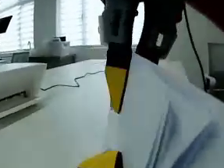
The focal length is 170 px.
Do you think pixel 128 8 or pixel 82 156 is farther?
pixel 82 156

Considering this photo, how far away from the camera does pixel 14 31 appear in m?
3.296

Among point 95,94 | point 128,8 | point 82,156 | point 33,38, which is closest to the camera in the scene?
point 128,8

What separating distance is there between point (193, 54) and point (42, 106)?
2180 mm

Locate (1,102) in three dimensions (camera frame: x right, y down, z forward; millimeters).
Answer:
(-425, 77, 524)

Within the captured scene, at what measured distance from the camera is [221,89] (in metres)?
1.459

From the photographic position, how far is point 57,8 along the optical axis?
2.722 m

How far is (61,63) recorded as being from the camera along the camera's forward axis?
245.3 centimetres

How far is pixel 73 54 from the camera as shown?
2.759 meters

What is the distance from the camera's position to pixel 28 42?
314.4 cm

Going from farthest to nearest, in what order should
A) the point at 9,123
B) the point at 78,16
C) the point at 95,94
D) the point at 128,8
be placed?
the point at 78,16
the point at 95,94
the point at 9,123
the point at 128,8

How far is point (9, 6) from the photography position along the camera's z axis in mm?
3227

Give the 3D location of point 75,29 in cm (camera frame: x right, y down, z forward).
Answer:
(-65.3, -95.5, 273.8)

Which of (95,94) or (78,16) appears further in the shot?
(78,16)

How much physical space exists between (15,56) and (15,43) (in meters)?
1.256

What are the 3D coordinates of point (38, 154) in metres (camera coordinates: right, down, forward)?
(-0.156, 0.150, 0.302)

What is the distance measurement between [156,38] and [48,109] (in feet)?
1.617

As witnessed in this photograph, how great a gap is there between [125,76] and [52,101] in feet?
1.774

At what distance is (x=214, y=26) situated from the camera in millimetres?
1941

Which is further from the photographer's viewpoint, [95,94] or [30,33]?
[30,33]

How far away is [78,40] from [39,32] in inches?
37.28

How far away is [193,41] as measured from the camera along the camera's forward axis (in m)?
2.110

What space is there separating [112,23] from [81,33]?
274.0 centimetres
